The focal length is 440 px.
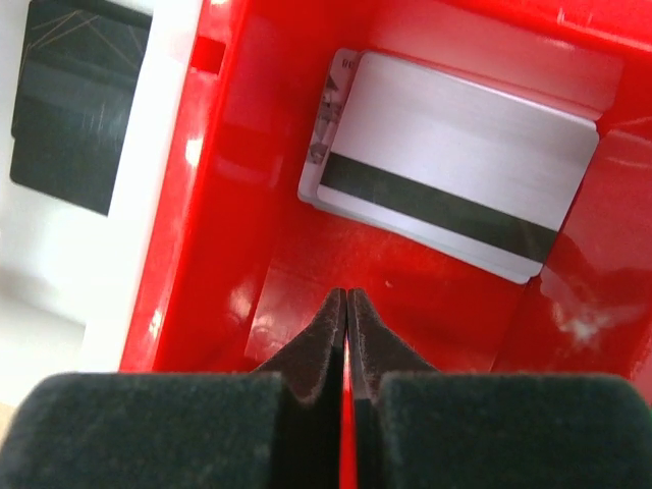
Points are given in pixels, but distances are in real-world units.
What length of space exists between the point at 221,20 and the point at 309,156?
0.073 m

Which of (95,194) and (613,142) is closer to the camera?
(613,142)

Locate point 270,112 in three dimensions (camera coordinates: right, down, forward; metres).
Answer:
(-0.016, -0.037, 0.127)

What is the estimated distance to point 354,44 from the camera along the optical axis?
155mm

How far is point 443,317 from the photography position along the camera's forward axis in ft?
0.559

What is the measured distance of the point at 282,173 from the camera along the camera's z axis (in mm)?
152

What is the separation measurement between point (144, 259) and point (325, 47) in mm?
91

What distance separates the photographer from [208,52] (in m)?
0.099

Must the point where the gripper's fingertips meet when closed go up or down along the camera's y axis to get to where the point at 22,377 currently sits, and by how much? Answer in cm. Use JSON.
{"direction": "down", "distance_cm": 3.6}

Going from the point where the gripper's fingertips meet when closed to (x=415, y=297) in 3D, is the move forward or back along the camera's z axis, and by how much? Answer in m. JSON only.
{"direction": "forward", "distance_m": 0.022}

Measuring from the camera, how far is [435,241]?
16.3 centimetres

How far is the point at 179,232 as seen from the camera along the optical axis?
0.107 meters

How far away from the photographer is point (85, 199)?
0.188 meters

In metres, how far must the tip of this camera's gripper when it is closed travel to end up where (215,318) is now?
0.043

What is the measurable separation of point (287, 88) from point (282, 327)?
9.6cm

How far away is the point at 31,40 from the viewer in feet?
0.590

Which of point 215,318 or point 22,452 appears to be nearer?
point 22,452

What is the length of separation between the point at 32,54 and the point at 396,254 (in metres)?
0.163

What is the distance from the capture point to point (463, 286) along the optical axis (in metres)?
0.167

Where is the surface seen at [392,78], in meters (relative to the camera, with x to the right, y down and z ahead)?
(0.024, -0.058, 0.155)

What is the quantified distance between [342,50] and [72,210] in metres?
0.131

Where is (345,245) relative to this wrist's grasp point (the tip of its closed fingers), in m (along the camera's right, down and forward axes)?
(0.001, -0.018, 0.023)

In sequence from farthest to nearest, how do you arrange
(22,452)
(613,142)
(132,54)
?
(132,54)
(613,142)
(22,452)

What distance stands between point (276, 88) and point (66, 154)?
0.352ft

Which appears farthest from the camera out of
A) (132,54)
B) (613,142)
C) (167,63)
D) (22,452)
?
(132,54)

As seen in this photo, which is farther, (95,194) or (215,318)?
(95,194)

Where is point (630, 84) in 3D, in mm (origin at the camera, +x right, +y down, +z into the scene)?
(77, -41, 107)
